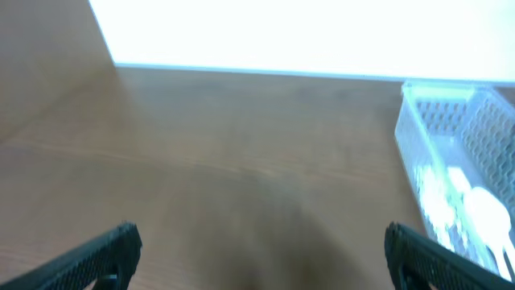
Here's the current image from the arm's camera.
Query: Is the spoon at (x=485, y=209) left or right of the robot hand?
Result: Right.
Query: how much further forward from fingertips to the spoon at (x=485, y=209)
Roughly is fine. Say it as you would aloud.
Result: Eighteen centimetres.
